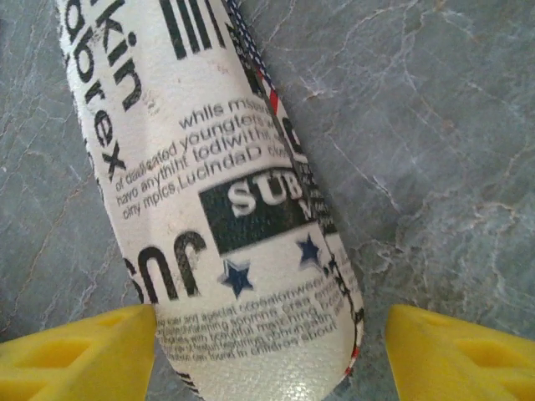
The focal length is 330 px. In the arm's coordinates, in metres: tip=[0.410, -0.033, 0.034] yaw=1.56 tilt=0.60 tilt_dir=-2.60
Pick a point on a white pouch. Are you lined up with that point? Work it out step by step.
White pouch: at (226, 192)
Spot straight below the gripper: (272, 320)
Error right in the picture ~ -0.006 m
Error up in the picture ~ 0.036 m
Picture right, in the arm's axes = (cos(yaw), sin(yaw)) = (cos(1.56), sin(1.56)) = (0.011, 1.000)
Picture up, in the arm's axes = (-sin(yaw), cos(yaw)) = (-1.000, 0.011)
Move = error right * picture right + error up * picture up = -0.006 * (0.011, 1.000) + 0.036 * (-1.000, 0.011) = (-0.036, -0.006) m
Target = tip + move = (0.410, -0.033) + (-0.036, -0.006) = (0.374, -0.039) m
Length of the move = sqrt((-0.036)**2 + (-0.006)**2) = 0.036 m
Lined up (within 0.02 m)? 0.036 >= 0.02, so no
